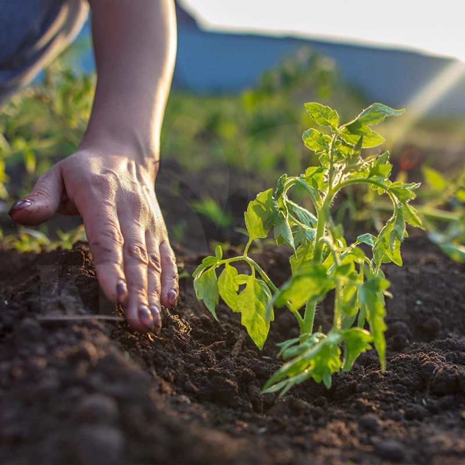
> what is distance of the green leaf at (375,318) to the camera
(in inches)
23.5
> what is distance of point (259,208) to the camera
(in inches)
27.0
> what is distance of point (373,387) to the camera
(in inches)
27.7
> what is distance of point (202,375) to the camera
(in inches)
27.8
> what is distance of point (440,399) to the camera
(in inches)
26.9
